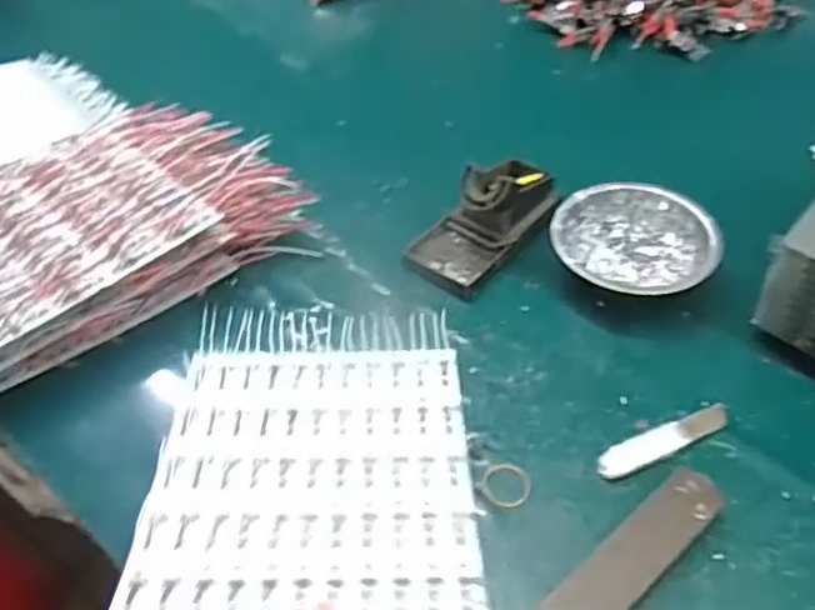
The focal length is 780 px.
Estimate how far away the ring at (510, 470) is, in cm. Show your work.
Edges: (478, 486), (531, 486)
Actual size across the view ≈ 3.5 cm
Size in pixels = 531 - 478 = 53 px
Distance from the camera = focal length · actual size / size in pixels = 780 · 3.5 / 53 = 51.5 cm
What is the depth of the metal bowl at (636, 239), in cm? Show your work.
Edges: (549, 224), (722, 254)
Actual size across the view ≈ 14.5 cm
Size in pixels = √((722 - 549)² + (254 - 224)²) = 176 px
Distance from the camera = focal length · actual size / size in pixels = 780 · 14.5 / 176 = 64.3 cm
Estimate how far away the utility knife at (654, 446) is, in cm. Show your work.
Edges: (596, 470), (726, 412)
Actual size across the view ≈ 9.5 cm
Size in pixels = √((726 - 596)² + (470 - 412)²) = 142 px
Distance from the camera = focal length · actual size / size in pixels = 780 · 9.5 / 142 = 52.2 cm
